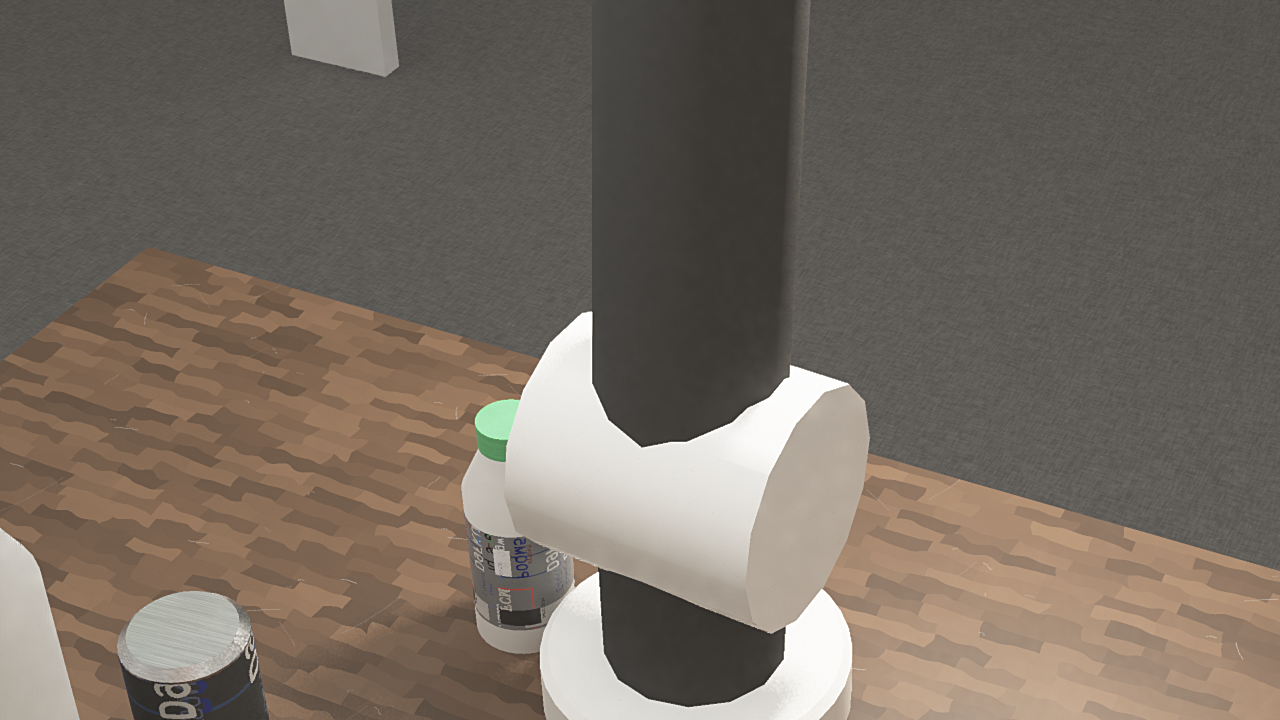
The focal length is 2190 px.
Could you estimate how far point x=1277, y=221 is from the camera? 2.831 m
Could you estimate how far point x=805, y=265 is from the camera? 2.793 m
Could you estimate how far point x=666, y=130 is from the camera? 0.816 m
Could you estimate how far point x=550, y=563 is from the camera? 1.022 m
